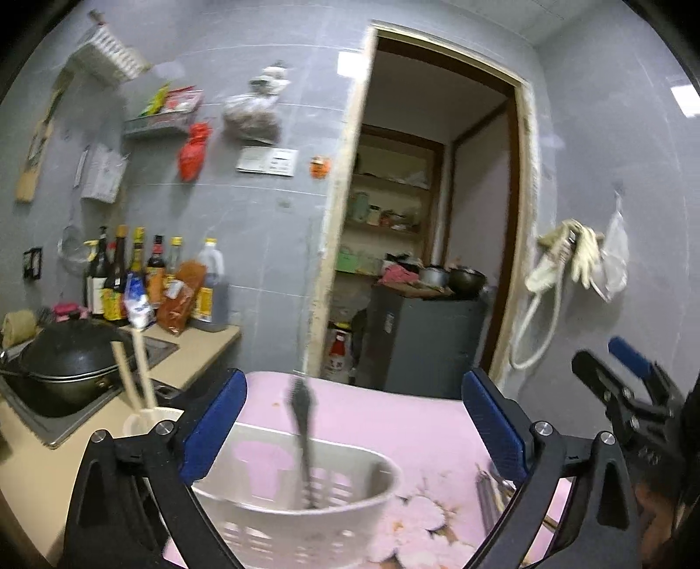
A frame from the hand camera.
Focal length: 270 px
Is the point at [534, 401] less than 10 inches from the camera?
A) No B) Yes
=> A
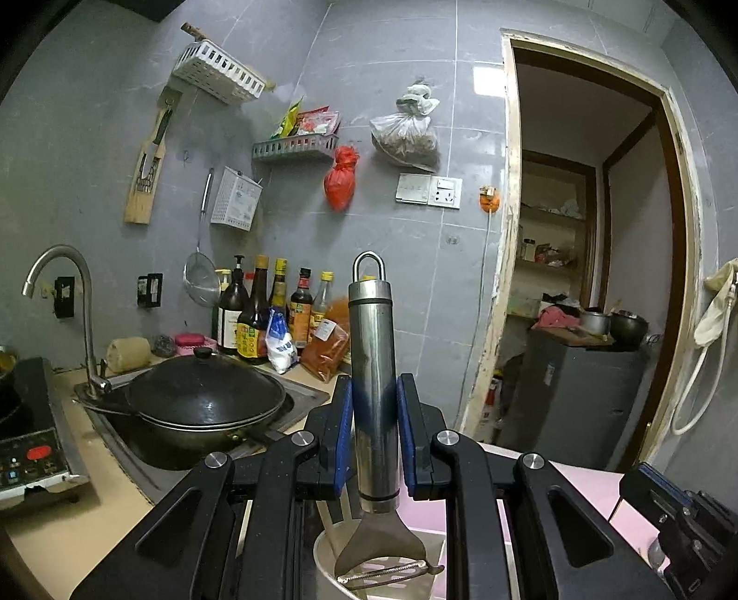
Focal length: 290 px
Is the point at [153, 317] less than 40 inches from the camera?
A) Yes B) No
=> A
